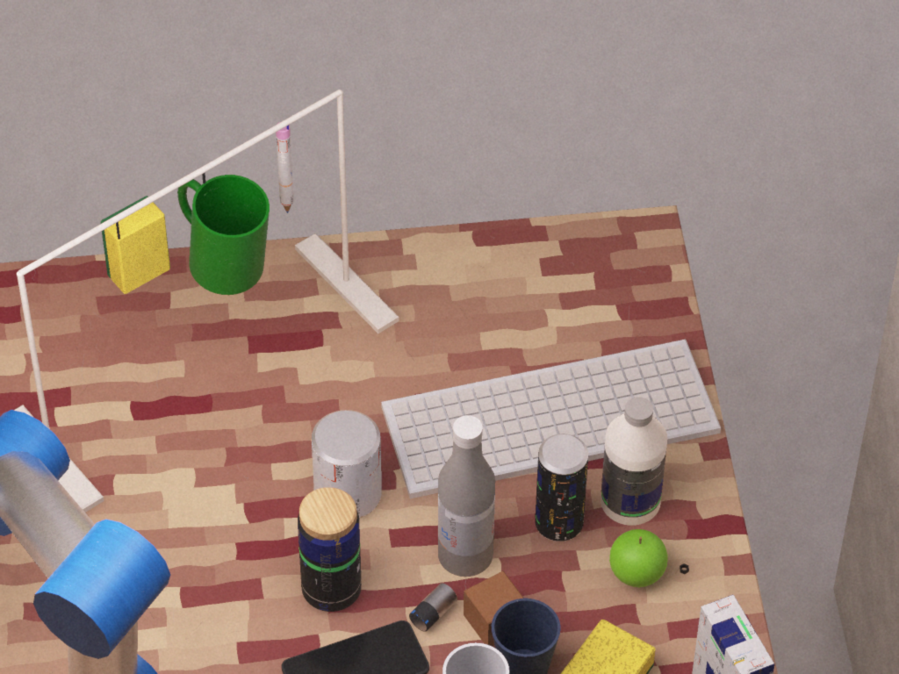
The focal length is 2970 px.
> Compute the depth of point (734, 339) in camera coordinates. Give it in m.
4.55
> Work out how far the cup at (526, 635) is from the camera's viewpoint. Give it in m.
3.13
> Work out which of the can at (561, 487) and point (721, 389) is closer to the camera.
can at (561, 487)
